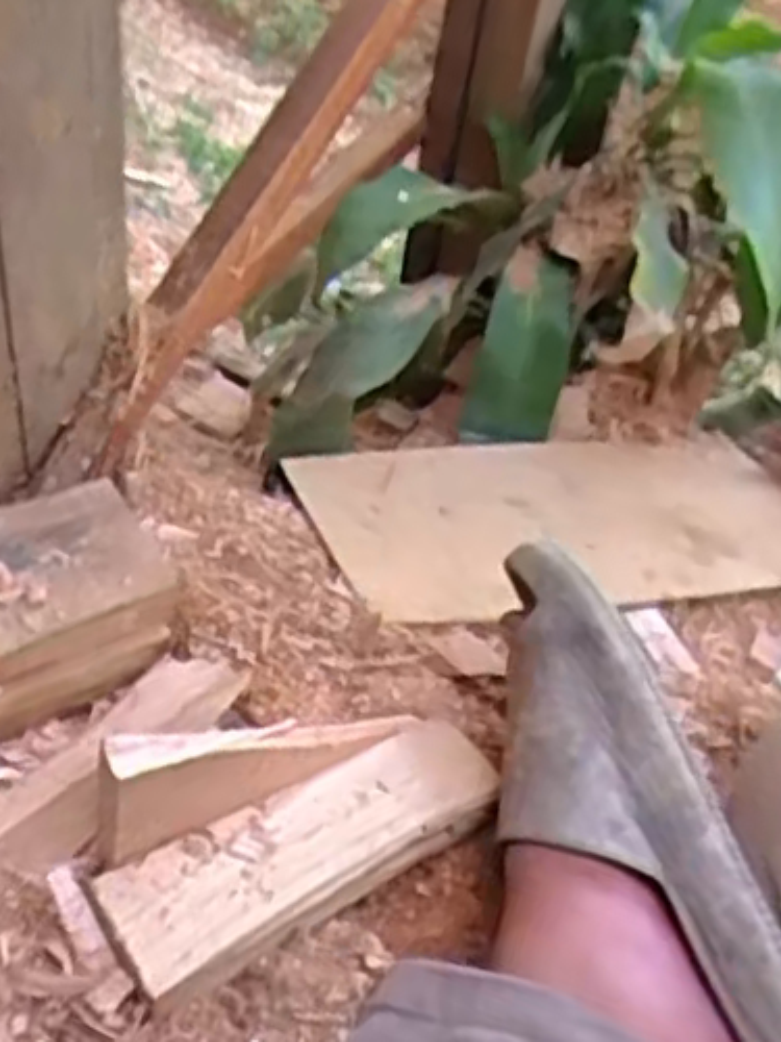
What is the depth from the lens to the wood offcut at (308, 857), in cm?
62.0
